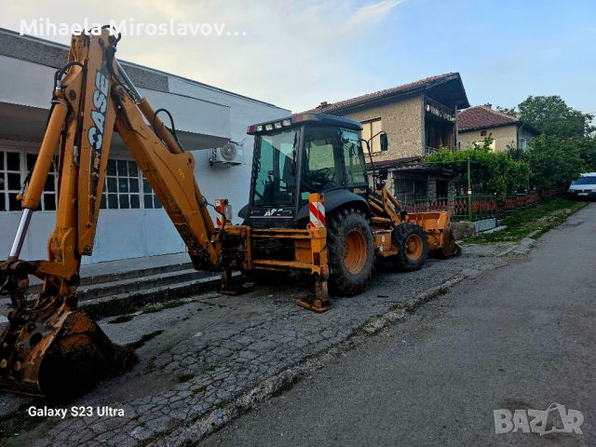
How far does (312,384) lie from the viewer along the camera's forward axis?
3424 millimetres

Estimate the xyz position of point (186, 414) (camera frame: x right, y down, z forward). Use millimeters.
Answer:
(-797, 1371, 2910)

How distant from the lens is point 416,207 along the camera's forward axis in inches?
551

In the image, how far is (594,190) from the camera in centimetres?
2383

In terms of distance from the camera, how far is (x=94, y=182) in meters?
3.65

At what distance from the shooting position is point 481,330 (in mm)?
4520

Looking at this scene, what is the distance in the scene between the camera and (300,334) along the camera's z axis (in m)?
4.44

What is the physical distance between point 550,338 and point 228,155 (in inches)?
334

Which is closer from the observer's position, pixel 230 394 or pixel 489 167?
pixel 230 394

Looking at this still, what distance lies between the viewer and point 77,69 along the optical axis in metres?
3.61

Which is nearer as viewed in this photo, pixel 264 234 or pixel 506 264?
pixel 264 234

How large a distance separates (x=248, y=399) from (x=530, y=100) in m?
52.8

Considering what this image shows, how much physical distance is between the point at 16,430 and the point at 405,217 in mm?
7088

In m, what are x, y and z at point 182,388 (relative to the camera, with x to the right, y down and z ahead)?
(-0.95, 1.35, 3.32)

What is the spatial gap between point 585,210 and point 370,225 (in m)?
17.4

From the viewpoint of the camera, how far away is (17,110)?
6.07 metres

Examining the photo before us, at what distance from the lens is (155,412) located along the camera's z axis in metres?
2.97

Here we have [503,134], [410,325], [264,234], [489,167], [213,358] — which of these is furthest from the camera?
[503,134]

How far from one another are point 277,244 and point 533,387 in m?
3.75

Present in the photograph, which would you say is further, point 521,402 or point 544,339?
point 544,339

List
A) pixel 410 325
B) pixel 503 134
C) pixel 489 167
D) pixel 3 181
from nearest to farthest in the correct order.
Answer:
pixel 410 325 < pixel 3 181 < pixel 489 167 < pixel 503 134

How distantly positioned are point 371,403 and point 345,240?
3.30 meters

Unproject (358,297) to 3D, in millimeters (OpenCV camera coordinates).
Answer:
(877, 1081, 5930)
